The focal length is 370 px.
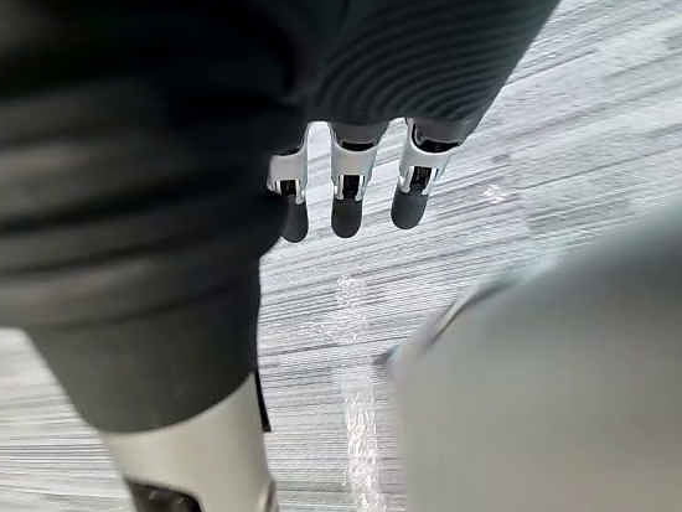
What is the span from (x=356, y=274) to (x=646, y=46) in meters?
0.511

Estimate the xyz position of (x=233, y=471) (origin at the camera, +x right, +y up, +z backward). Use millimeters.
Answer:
(-19, -38, -65)

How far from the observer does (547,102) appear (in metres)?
0.569

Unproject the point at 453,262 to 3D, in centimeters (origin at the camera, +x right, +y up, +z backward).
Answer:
(16.9, -1.0, -57.8)

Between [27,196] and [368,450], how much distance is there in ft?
2.023

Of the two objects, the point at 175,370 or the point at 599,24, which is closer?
the point at 175,370

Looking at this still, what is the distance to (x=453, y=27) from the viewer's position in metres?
0.069

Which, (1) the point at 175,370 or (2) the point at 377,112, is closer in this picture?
(1) the point at 175,370

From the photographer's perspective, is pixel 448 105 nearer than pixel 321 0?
No

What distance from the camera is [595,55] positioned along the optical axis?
1.818 feet

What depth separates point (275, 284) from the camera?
0.702m

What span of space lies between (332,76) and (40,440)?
1.240 m

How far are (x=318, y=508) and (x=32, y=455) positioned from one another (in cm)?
82.7

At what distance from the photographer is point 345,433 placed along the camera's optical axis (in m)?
0.594

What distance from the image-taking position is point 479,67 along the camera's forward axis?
0.273 ft

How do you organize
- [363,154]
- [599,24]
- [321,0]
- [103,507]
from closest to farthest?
[321,0] → [363,154] → [599,24] → [103,507]

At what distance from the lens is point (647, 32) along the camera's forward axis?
53.2cm

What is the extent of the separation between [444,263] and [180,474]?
1.823 ft

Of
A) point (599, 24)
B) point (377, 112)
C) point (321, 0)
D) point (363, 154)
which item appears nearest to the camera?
point (321, 0)

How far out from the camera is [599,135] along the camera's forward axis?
53.4cm

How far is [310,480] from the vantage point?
0.601m

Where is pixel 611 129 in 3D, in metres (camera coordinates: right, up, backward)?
(0.363, 0.170, -0.529)

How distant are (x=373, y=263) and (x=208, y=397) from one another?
1.872 feet
